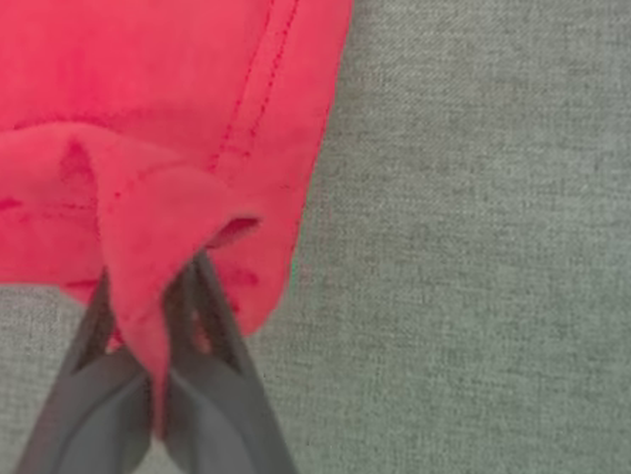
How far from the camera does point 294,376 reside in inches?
6.58

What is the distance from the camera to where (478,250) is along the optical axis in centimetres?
16.8

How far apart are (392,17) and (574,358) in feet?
0.28

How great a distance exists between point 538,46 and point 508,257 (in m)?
0.05

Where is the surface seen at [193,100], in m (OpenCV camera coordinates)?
(-0.029, -0.033, 0.164)

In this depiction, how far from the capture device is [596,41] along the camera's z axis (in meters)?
0.17

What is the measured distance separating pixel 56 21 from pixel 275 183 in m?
0.07

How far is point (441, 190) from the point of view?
170 millimetres

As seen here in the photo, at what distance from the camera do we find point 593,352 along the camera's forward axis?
164 millimetres

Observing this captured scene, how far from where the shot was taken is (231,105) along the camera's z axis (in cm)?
16.4

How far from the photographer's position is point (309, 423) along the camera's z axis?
166 mm

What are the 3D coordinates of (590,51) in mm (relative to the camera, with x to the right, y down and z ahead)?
(60, -42, 172)

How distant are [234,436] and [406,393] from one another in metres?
0.10

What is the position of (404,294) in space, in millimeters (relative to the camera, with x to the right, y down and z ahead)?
(19, 13, 168)

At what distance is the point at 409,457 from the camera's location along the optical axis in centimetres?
16.5

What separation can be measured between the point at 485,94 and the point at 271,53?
0.163 ft

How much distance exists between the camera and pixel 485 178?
0.17m

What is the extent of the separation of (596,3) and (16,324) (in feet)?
0.52
